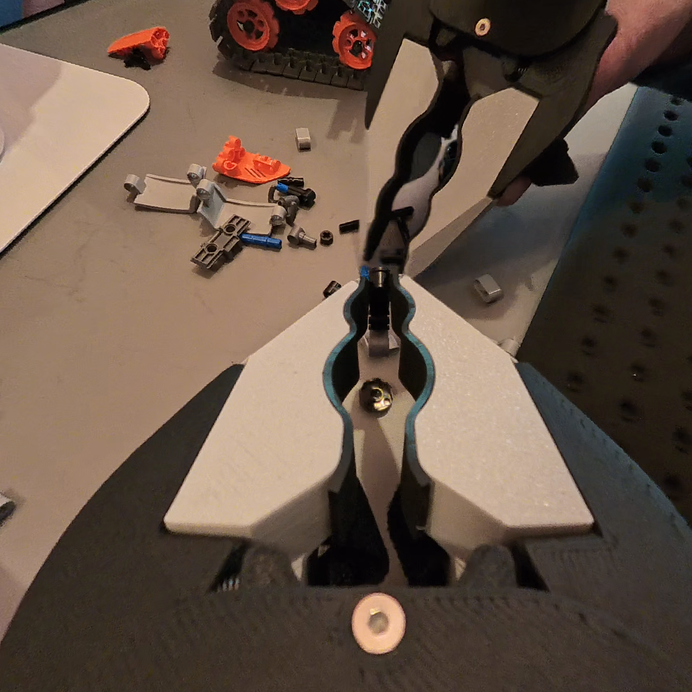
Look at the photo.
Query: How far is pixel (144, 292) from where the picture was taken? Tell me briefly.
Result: Along the camera's viewing axis, pixel (144, 292) is 22.6 centimetres out.
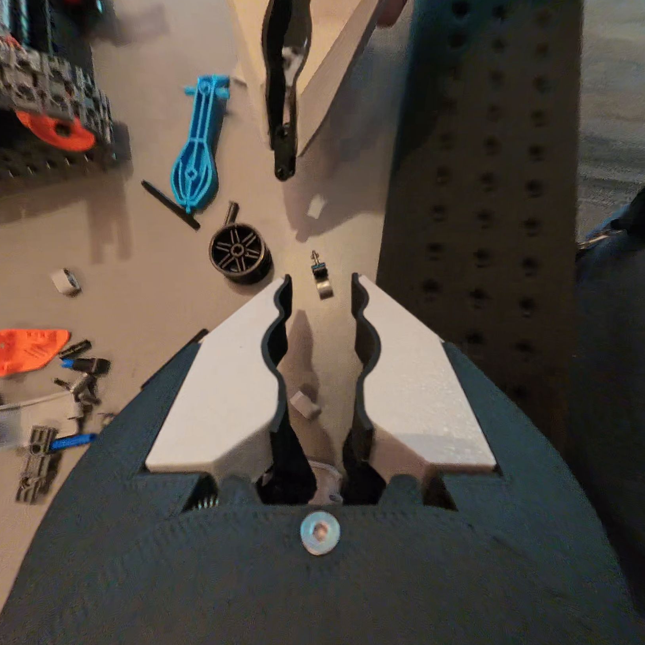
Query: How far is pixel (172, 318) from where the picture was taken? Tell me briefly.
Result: Along the camera's viewing axis, pixel (172, 318) is 18.5 centimetres out.
